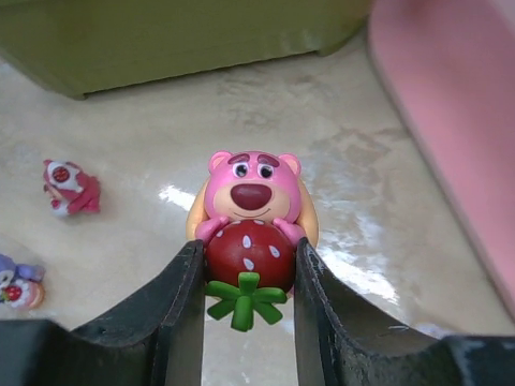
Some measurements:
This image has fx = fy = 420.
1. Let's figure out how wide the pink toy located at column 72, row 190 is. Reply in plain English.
46 mm wide.
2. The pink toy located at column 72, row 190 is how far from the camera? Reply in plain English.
Roughly 349 mm from the viewpoint.
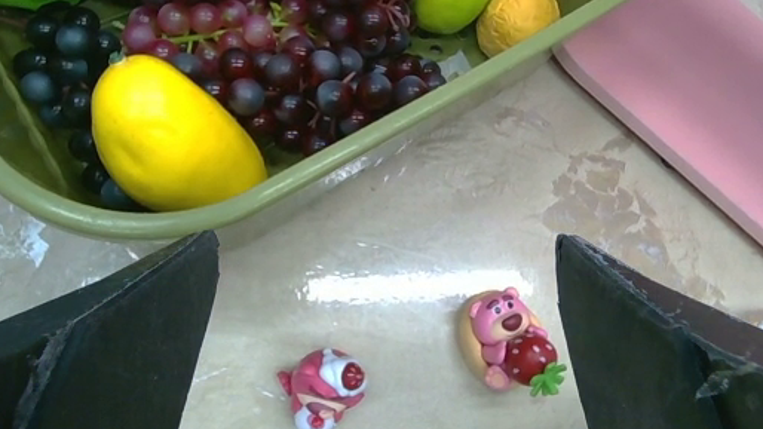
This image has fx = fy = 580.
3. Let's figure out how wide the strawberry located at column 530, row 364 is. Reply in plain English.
36 mm wide.
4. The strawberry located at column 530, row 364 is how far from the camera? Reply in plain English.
Roughly 331 mm from the viewpoint.
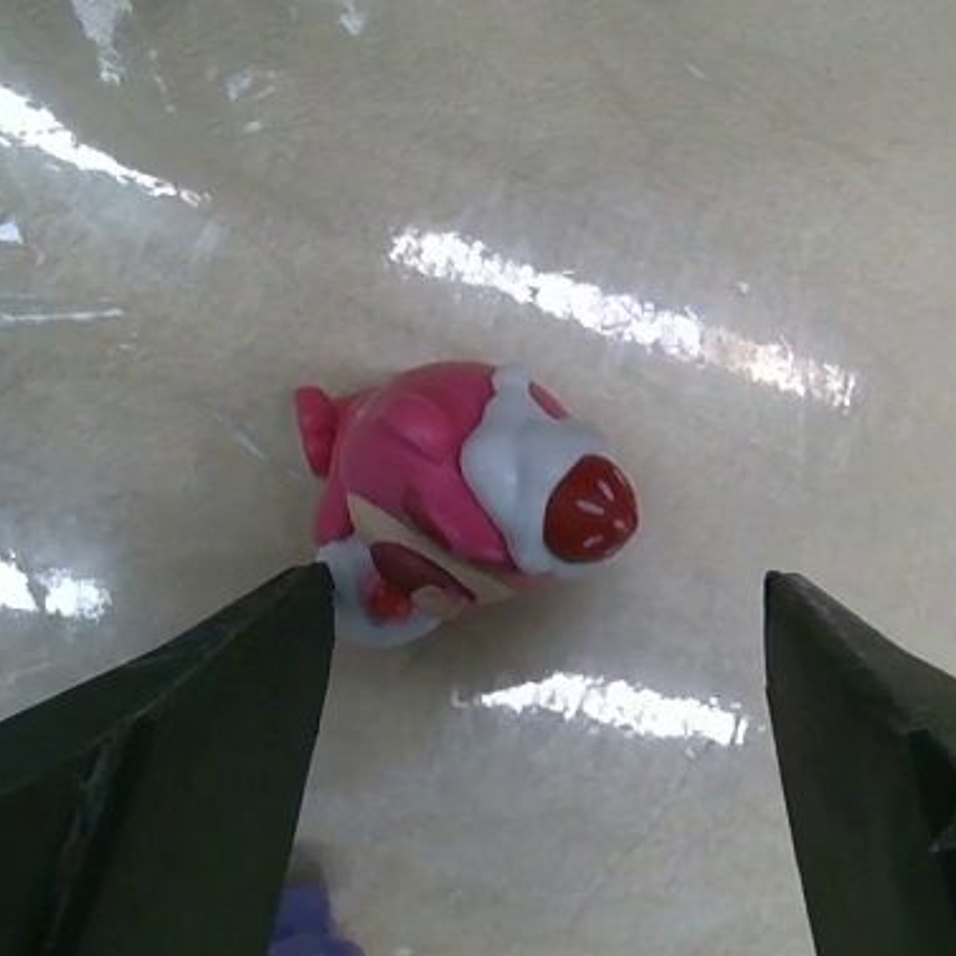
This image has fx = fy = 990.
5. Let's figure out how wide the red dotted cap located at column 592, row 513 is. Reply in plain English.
13 mm wide.
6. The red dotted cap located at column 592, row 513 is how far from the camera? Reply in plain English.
Roughly 120 mm from the viewpoint.
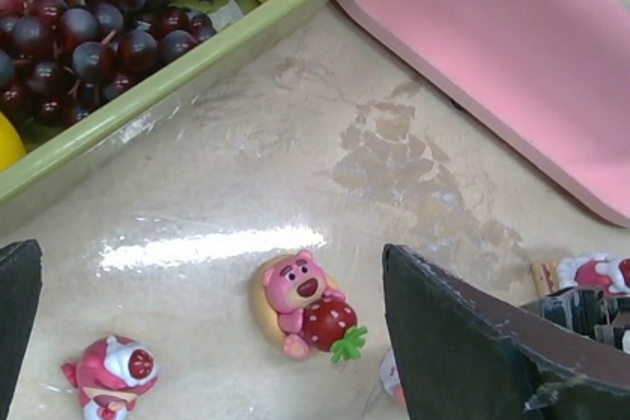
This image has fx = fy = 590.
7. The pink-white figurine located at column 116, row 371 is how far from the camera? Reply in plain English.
Roughly 277 mm from the viewpoint.
